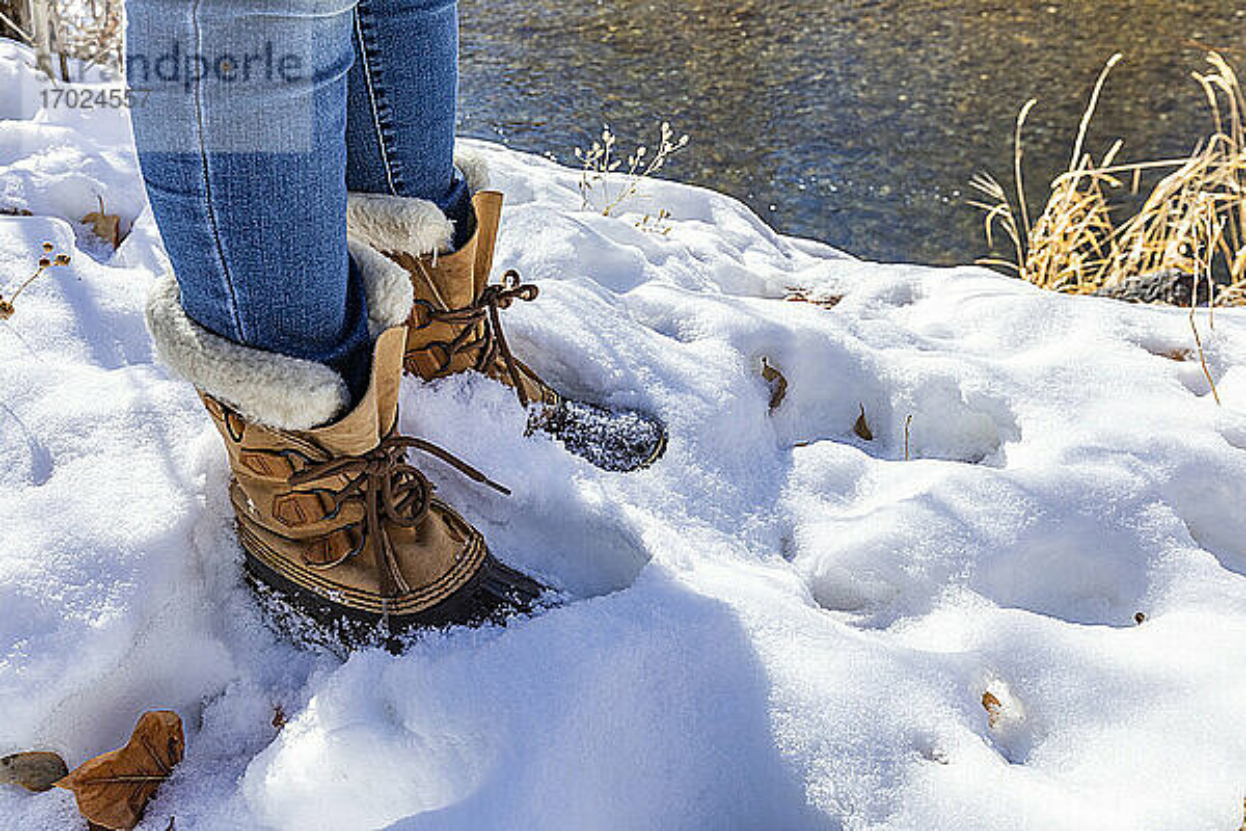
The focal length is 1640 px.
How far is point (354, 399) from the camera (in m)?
1.047
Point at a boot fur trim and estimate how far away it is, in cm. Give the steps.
Location: (264, 368)
Endpoints: (173, 370), (405, 318)
Size in the image = √((405 - 173)² + (370 - 318)²) = 238 px
Actual size ≈ 14.6 cm
Depth = focal length · actual size / size in the image = 1640 · 14.6 / 238 = 100.6 cm
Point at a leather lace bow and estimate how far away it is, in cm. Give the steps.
Location: (383, 497)
Endpoints: (310, 564), (451, 453)
Size in the image = √((451 - 310)² + (564 - 453)²) = 179 px
Actual size ≈ 11.7 cm
Depth = focal length · actual size / size in the image = 1640 · 11.7 / 179 = 107.2 cm
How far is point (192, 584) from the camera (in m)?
1.115
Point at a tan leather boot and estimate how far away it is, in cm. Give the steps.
Location: (345, 499)
Endpoints: (154, 296), (466, 620)
Size in the image = √((466 - 154)² + (620 - 296)²) = 450 px
Actual size ≈ 29.5 cm
Depth = focal length · actual size / size in the image = 1640 · 29.5 / 450 = 107.5 cm
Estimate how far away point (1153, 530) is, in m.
1.268
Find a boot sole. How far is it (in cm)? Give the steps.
Location: (387, 628)
Endpoints: (262, 607), (536, 603)
Size in the image = √((536 - 262)² + (607 - 603)²) = 274 px
Actual size ≈ 18.4 cm
Depth = focal length · actual size / size in the image = 1640 · 18.4 / 274 = 110.1 cm
